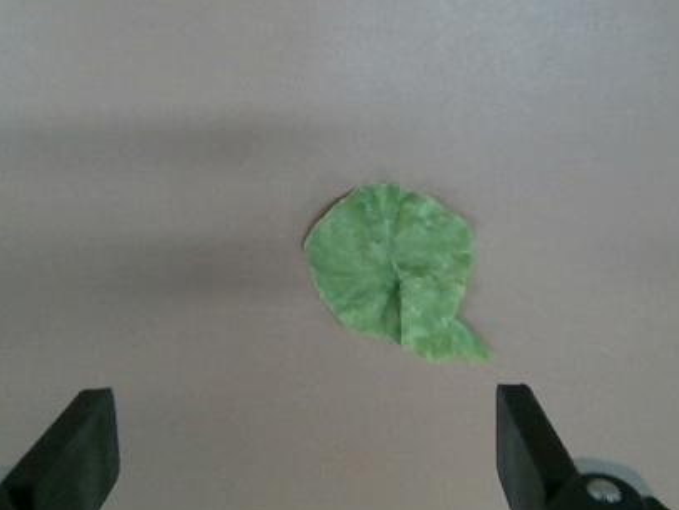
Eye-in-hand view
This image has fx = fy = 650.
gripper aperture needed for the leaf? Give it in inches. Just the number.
4.3
